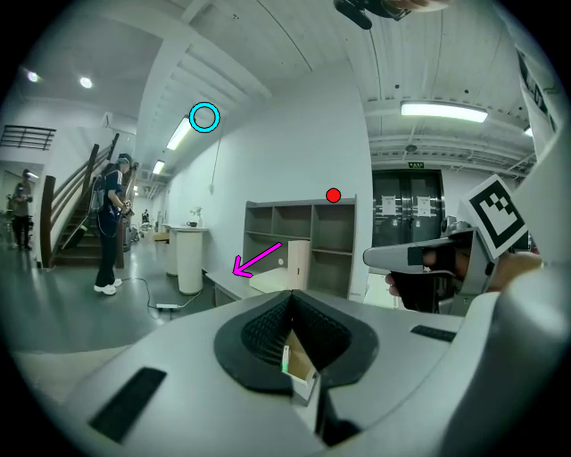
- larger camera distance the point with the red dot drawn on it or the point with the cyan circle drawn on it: the point with the cyan circle drawn on it
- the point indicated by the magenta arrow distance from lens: 1.03 m
